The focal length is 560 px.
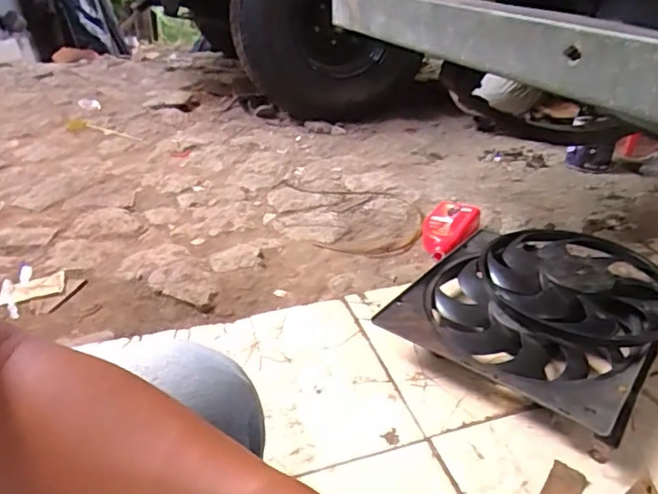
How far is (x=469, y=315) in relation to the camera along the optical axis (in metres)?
1.055

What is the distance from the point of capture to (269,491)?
249 millimetres

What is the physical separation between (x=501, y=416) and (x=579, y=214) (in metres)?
0.712

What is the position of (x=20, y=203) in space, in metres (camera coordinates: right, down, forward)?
(-0.732, -0.105, 1.389)

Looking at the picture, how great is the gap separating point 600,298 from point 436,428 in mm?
386

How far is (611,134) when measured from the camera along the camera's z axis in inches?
50.17

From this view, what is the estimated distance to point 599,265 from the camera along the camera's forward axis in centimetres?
105.4

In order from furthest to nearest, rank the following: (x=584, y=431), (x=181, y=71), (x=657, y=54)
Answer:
(x=181, y=71)
(x=584, y=431)
(x=657, y=54)

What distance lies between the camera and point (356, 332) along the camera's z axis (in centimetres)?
105.7

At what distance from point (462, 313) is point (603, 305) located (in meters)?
0.252

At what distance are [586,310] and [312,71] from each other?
3.880 ft

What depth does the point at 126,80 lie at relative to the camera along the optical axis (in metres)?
2.312

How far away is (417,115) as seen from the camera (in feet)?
6.514

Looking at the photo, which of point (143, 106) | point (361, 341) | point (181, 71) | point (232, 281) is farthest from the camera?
point (181, 71)

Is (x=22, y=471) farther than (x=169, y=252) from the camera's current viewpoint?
No

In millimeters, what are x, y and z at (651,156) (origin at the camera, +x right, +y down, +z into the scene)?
(985, -276, 1646)

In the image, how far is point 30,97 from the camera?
6.548 ft

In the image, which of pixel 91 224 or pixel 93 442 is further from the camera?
pixel 91 224

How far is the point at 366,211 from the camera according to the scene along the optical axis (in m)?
1.490

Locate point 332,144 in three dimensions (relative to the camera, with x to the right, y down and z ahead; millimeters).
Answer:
(14, -332, 1814)

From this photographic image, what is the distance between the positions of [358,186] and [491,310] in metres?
0.681

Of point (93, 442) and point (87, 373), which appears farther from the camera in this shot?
point (87, 373)

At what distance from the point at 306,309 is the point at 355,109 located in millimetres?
1019
